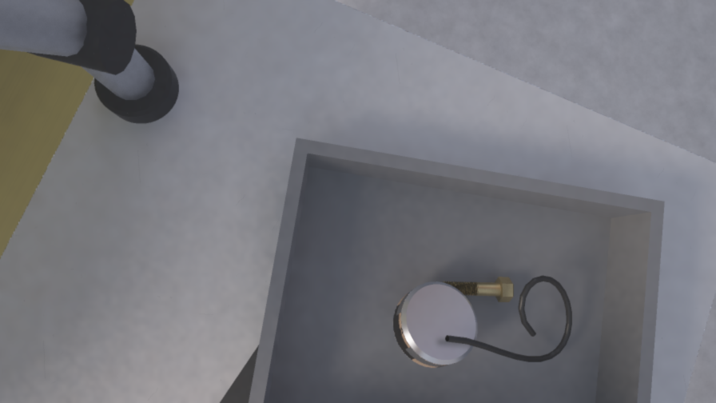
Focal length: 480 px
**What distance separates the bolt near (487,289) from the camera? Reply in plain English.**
The picture puts the bolt near (487,289) at a depth of 0.542 m.

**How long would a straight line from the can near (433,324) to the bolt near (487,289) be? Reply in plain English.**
The actual distance between the can near (433,324) and the bolt near (487,289) is close to 0.092 m.

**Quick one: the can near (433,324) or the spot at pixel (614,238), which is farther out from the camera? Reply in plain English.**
When the spot at pixel (614,238) and the can near (433,324) are compared by camera distance, the farther is the spot at pixel (614,238).

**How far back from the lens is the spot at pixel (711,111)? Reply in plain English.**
The depth of the spot at pixel (711,111) is 1.564 m.

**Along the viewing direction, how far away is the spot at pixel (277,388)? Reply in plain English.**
The spot at pixel (277,388) lies at roughly 0.531 m from the camera.

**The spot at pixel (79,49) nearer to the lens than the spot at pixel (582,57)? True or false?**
true

